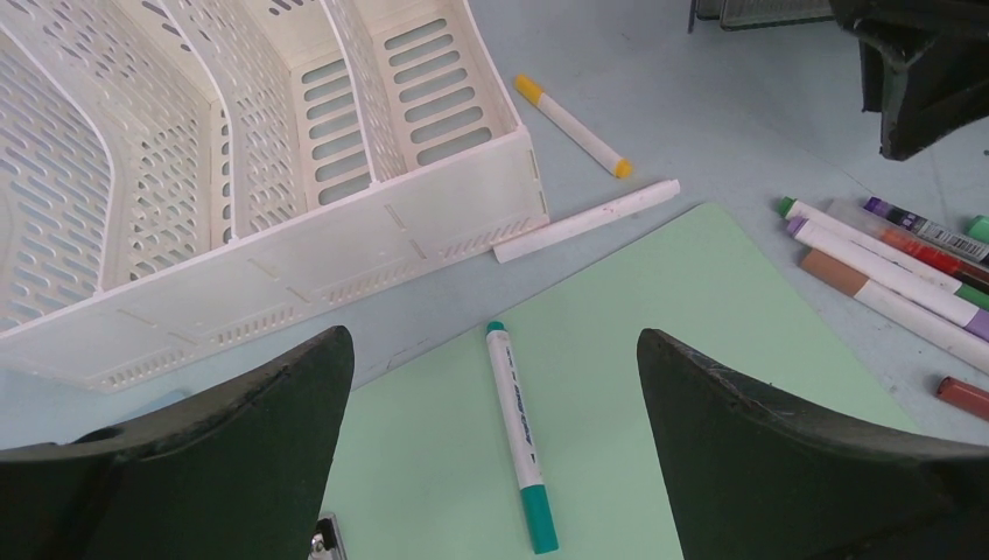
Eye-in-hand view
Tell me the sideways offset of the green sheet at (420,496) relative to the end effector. left: 4.0cm
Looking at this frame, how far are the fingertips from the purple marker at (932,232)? 26.7cm
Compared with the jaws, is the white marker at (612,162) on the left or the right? right
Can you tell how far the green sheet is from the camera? 26.8cm
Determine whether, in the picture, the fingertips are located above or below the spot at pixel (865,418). above
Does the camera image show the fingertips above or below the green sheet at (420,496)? above
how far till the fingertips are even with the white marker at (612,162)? 18.8cm
